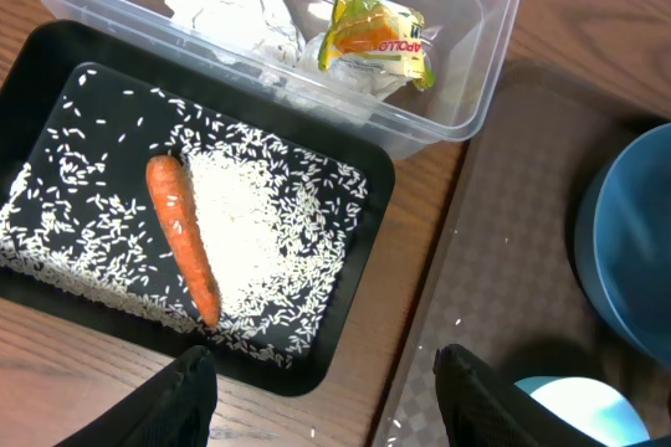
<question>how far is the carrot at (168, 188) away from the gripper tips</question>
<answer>22.5 cm.</answer>
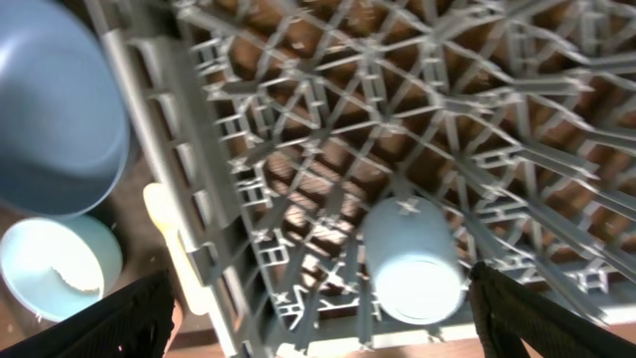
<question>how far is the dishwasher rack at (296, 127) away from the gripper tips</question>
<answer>21.4 cm.</answer>
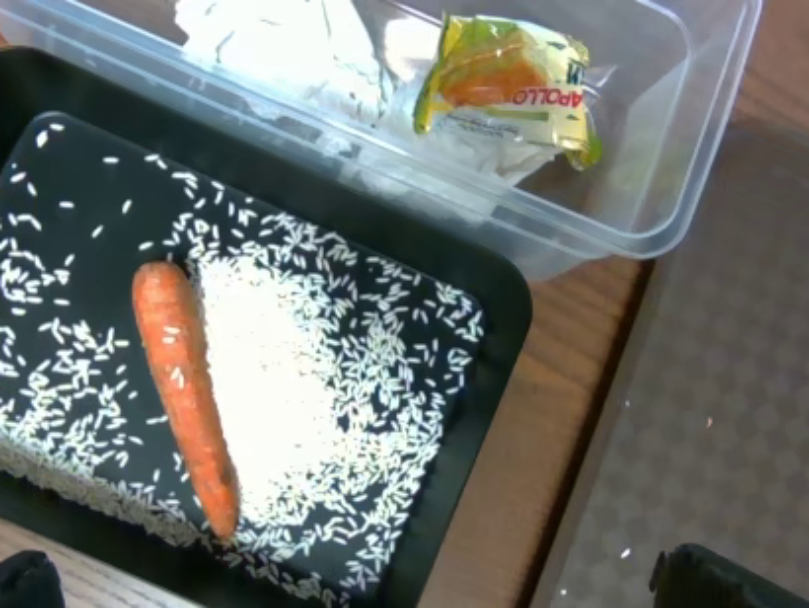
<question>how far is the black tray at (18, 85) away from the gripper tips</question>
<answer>30.1 cm.</answer>
